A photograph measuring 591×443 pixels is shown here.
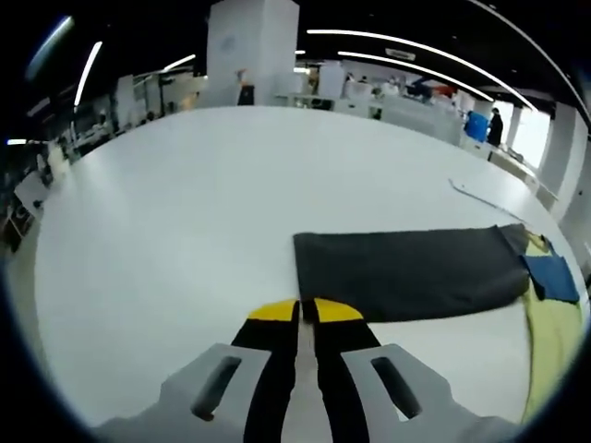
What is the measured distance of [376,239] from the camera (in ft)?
0.61

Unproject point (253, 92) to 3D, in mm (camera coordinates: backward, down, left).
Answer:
(-2076, -1573, 639)

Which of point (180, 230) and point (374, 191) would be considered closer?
point (180, 230)

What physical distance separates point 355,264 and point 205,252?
0.447ft

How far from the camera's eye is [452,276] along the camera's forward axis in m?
0.14

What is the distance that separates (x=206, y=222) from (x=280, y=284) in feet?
0.36

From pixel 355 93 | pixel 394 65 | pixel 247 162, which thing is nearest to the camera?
pixel 247 162

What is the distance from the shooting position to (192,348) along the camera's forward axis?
95 mm

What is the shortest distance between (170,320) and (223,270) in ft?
0.21

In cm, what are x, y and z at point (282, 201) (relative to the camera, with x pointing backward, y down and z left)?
(-23.3, -1.8, 2.6)

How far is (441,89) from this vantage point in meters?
4.00

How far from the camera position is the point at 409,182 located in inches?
11.98

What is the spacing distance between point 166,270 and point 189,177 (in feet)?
0.61

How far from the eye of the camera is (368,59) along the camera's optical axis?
4496mm

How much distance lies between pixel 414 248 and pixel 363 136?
44.3 cm

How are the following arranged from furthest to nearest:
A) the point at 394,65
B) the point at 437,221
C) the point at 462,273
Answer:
1. the point at 394,65
2. the point at 437,221
3. the point at 462,273

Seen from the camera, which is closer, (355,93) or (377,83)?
(355,93)

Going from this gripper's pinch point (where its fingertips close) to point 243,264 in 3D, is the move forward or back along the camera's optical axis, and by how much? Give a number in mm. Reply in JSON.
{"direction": "forward", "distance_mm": 34}

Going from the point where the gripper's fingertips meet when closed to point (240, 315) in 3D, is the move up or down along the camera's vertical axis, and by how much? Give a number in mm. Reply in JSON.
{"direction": "down", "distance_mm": 20}

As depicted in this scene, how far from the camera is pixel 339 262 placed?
0.531ft

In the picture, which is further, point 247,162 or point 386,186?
point 247,162

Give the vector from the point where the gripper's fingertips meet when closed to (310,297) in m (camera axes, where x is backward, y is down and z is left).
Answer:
(-0.009, 0.008, -0.008)

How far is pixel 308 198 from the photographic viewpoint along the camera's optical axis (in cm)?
24.2

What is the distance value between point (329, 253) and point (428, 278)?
0.10 m

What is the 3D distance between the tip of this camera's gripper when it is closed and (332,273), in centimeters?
3.8

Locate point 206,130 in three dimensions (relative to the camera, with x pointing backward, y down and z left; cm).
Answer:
(-53.9, -28.0, 31.8)

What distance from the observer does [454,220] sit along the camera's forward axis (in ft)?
0.74
